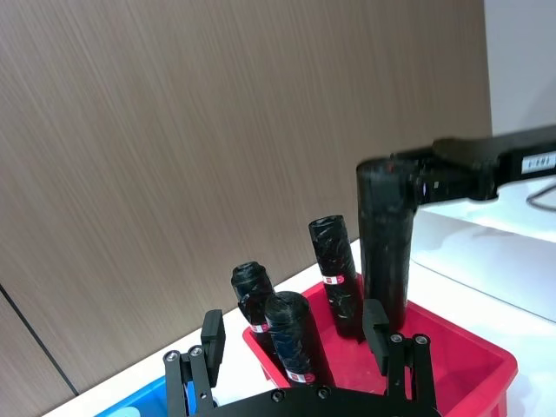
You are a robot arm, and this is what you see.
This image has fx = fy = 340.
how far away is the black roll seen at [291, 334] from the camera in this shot I'd say 0.291 m.
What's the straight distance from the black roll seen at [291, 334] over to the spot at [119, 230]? I'd say 0.330 m.
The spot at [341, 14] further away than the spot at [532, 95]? No.
